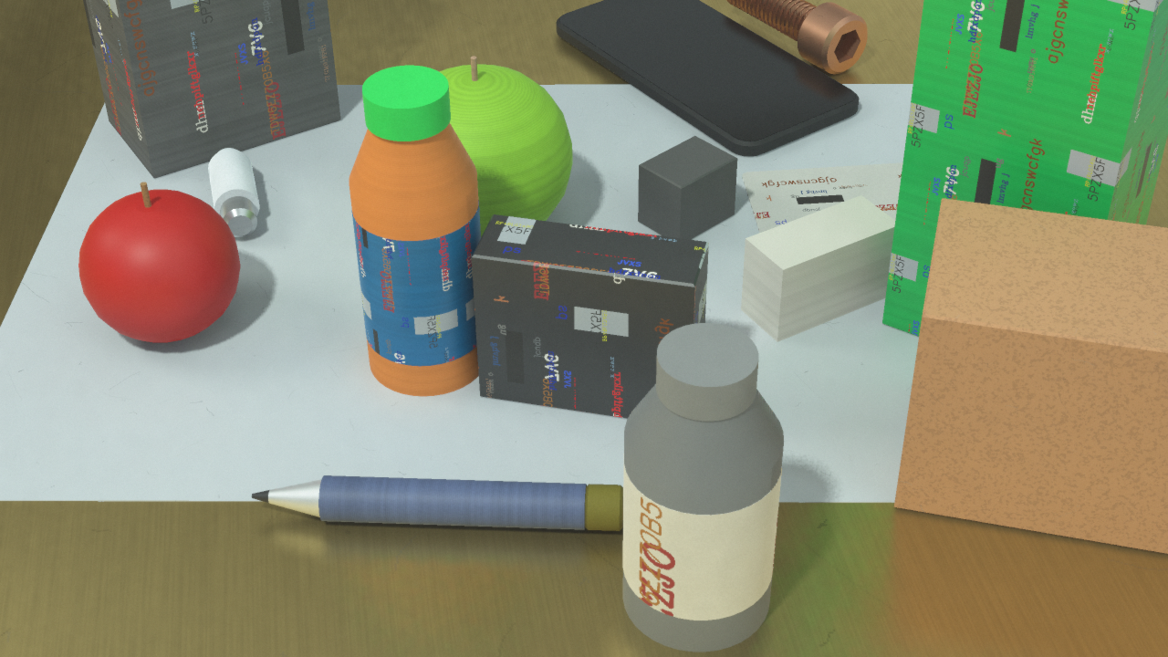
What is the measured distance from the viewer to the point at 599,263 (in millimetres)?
589

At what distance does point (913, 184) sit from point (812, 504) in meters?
0.13

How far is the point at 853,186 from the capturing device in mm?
745

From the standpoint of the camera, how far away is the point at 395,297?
607 mm

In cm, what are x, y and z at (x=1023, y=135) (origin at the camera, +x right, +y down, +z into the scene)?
(15.4, -6.8, 58.6)

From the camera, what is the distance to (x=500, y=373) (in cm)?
62.4

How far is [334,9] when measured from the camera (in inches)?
34.85

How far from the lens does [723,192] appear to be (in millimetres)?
715

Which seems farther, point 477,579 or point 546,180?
point 546,180

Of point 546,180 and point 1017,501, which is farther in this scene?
point 546,180

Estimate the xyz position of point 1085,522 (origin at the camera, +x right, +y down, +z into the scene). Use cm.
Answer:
(17.0, 6.6, 56.6)

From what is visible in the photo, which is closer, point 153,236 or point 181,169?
point 153,236

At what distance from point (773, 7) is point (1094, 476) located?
0.36m

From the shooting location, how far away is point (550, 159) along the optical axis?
0.68 metres

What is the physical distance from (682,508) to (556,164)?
224 millimetres

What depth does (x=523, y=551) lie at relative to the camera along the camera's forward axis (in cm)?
57.1

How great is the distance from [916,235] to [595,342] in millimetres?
133
